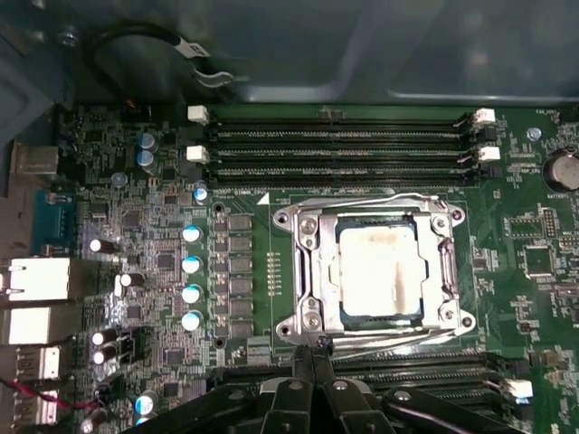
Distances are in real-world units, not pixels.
the point at (367, 168) to the point at (294, 272) straight line - 6.8 cm.
the point at (279, 411) depth value - 8.9 cm.
the point at (105, 83) depth estimate - 15.7 cm.
the point at (367, 168) vs the point at (20, 235) nearer - The point at (20, 235).
depth of the point at (341, 184) - 19.1 cm.
3D dist the point at (20, 235) to the point at (505, 270) - 23.9 cm.
camera-to-point at (505, 270) distance - 19.3 cm.
